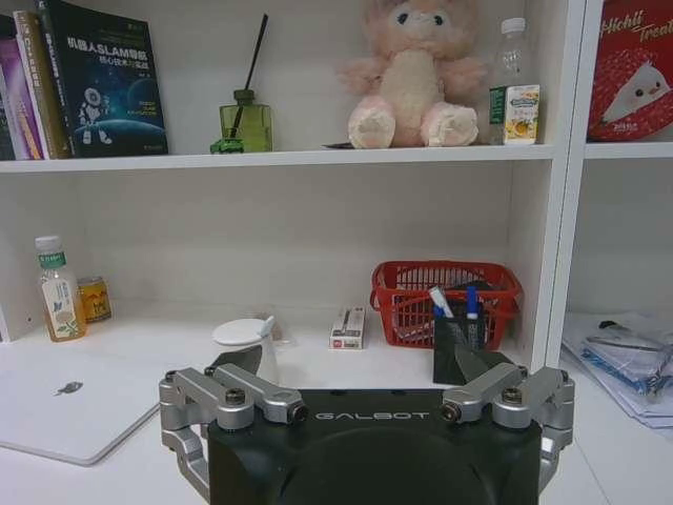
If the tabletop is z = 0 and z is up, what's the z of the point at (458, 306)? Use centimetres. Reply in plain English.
Relative to the tabletop, the height of the point at (458, 306) is 9.9 centimeters.
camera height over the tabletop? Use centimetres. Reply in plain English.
The camera is 35.5 centimeters above the tabletop.
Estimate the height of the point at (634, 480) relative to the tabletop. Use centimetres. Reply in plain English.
Relative to the tabletop, the height of the point at (634, 480) is 0.0 centimeters.
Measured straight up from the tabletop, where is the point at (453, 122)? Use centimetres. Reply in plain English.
Relative to the tabletop, the height of the point at (453, 122) is 37.7 centimeters.
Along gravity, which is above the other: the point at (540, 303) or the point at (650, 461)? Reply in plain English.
The one that's higher is the point at (540, 303).
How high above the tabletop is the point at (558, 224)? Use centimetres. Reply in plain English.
Measured up from the tabletop, the point at (558, 224) is at 23.7 centimeters.
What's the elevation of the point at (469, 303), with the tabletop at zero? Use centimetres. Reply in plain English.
Relative to the tabletop, the height of the point at (469, 303) is 10.9 centimeters.
